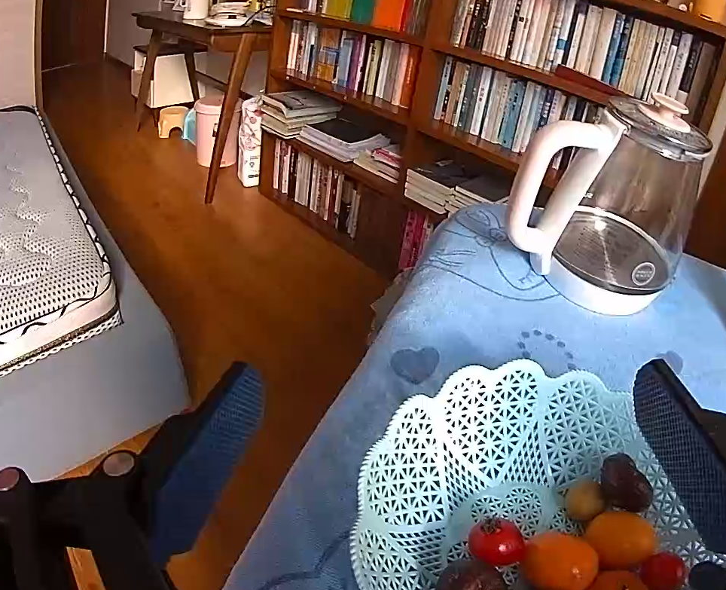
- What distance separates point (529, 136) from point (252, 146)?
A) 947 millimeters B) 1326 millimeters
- B) 1326 millimeters
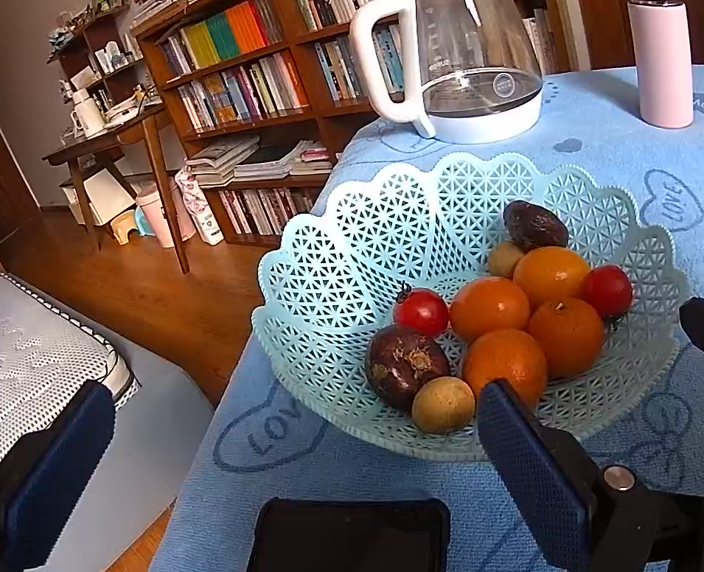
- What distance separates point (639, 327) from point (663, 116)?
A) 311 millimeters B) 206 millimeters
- A) 311 millimeters
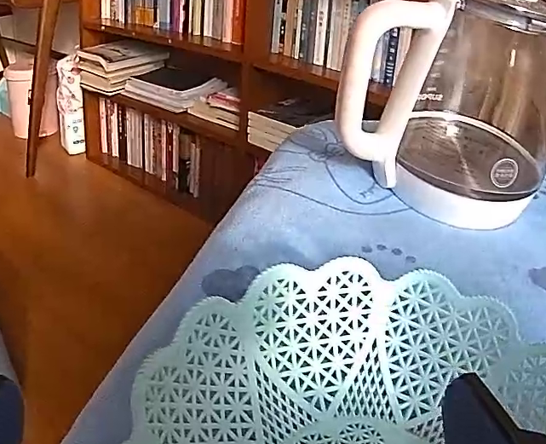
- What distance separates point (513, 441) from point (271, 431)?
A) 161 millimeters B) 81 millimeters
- A) 161 millimeters
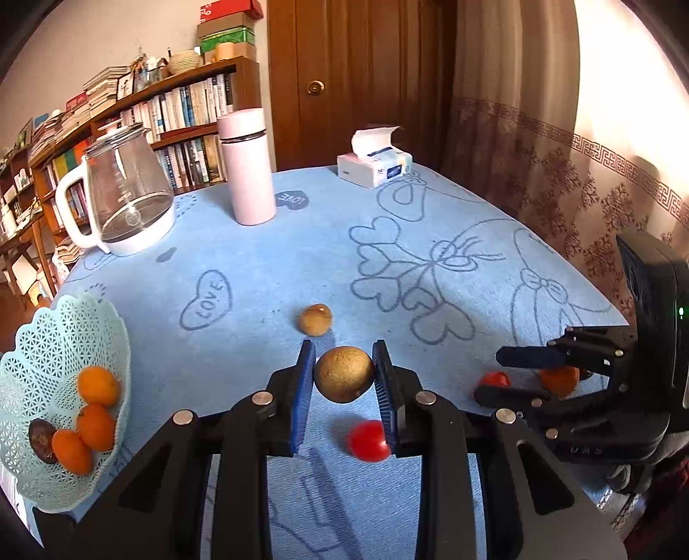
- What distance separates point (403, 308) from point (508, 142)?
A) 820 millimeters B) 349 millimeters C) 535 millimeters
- A) 820 millimeters
